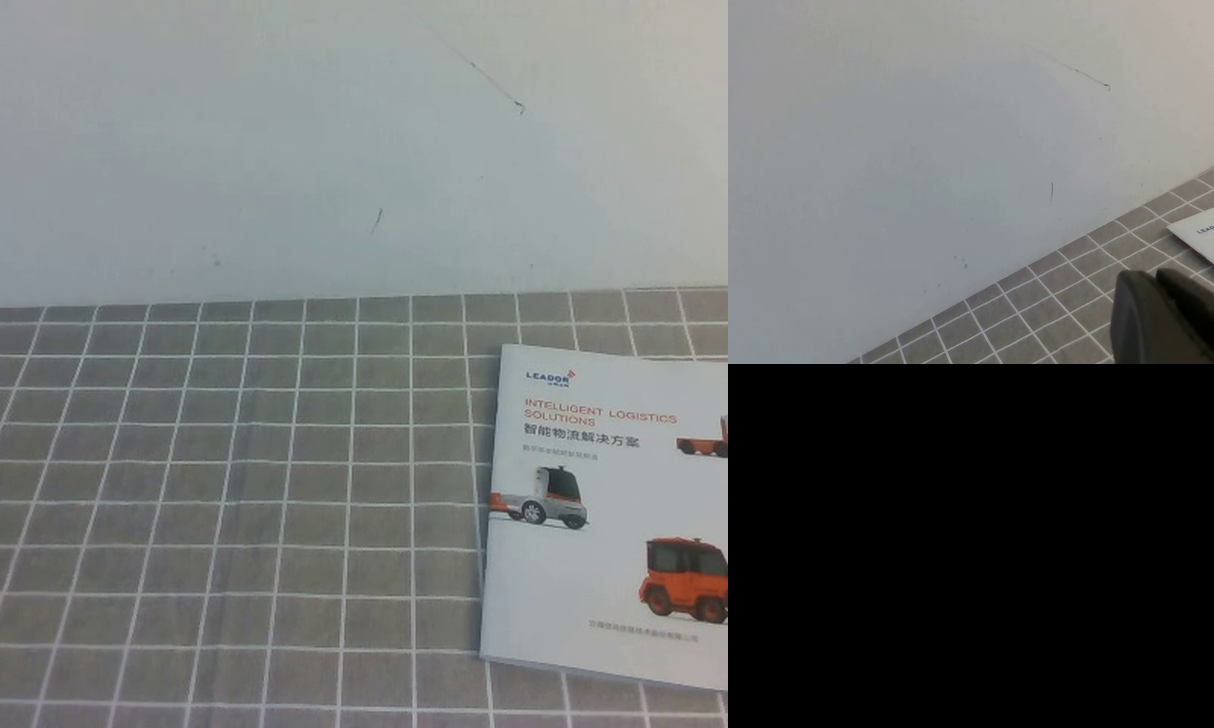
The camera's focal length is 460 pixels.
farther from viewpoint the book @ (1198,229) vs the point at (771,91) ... The book @ (1198,229)
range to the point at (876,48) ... 19 inches
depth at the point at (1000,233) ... 25 inches
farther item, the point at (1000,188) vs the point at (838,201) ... The point at (1000,188)
